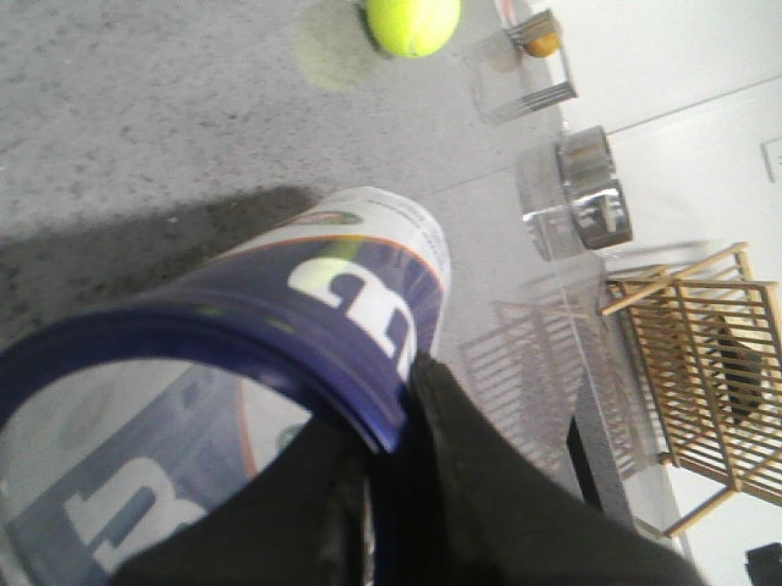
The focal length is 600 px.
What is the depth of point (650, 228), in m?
1.293
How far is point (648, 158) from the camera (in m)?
1.253
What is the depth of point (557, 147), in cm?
111.3
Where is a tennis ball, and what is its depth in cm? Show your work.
Pixel: (408, 27)
Endpoints: (369, 28), (455, 28)
Size in the image = 455 − 369 = 86 px
Real size ≈ 6.1 cm
Distance = focal length × real size / size in the image = 600 × 6.1 / 86 = 42.6 cm
